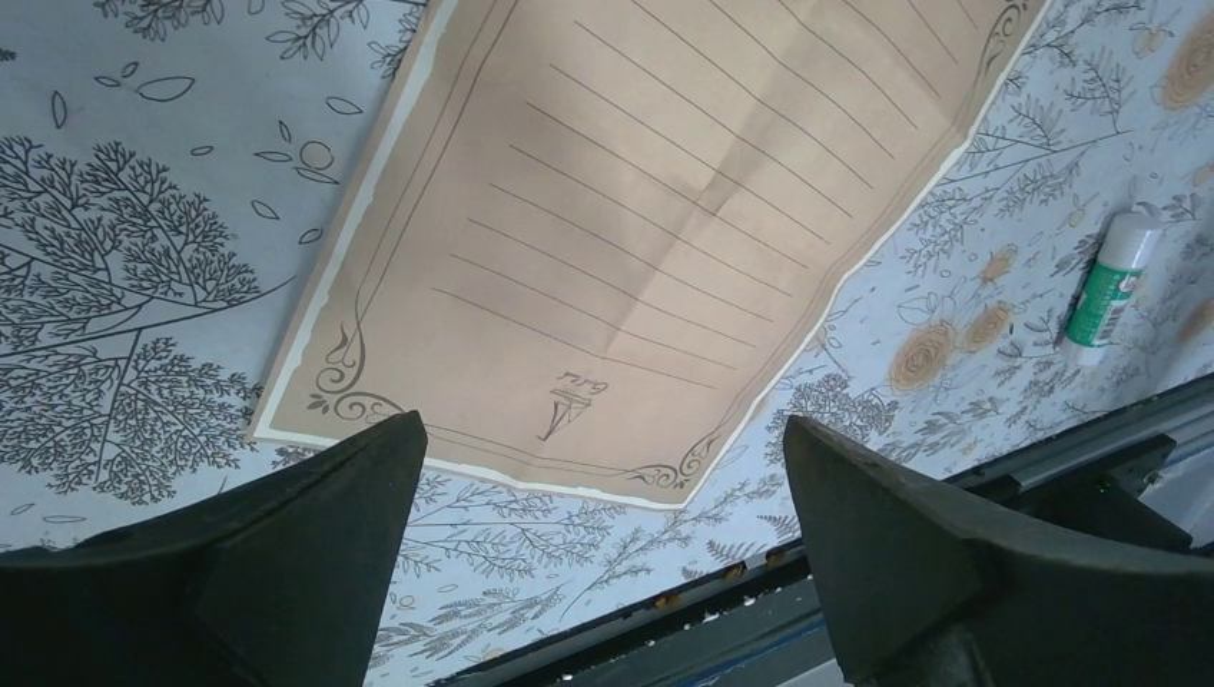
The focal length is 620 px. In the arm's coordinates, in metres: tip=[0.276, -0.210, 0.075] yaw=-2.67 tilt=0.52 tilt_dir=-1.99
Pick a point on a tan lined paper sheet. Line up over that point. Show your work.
Tan lined paper sheet: at (646, 161)
Spot straight below the gripper: (522, 310)
Offset right in the image: about 0.041 m
Offset up in the image: about 0.044 m
Image right, in the arm's axes = (cos(yaw), sin(yaw)) = (cos(-2.67), sin(-2.67)) = (-0.891, -0.454)
Image up, in the arm's axes = (-sin(yaw), cos(yaw)) = (0.454, -0.891)
Move = offset right * image right + offset up * image up = 0.041 * (-0.891, -0.454) + 0.044 * (0.454, -0.891) = (-0.017, -0.058) m
Target = tip + move = (0.276, -0.210) + (-0.017, -0.058) = (0.259, -0.268) m
Distance to move = sqrt((-0.017)^2 + (-0.058)^2) = 0.060 m
Lined up before the move (within 0.02 m)? 0.060 >= 0.02, so no
